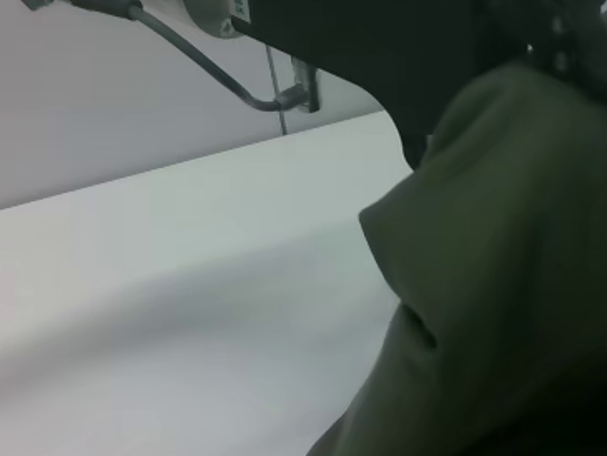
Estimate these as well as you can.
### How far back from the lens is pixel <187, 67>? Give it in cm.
~77 cm

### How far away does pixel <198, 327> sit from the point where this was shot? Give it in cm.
~53 cm

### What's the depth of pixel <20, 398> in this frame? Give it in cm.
~49 cm

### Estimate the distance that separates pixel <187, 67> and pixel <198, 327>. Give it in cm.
~30 cm

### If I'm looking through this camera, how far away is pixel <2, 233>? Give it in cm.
~71 cm

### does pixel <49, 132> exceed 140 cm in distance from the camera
no

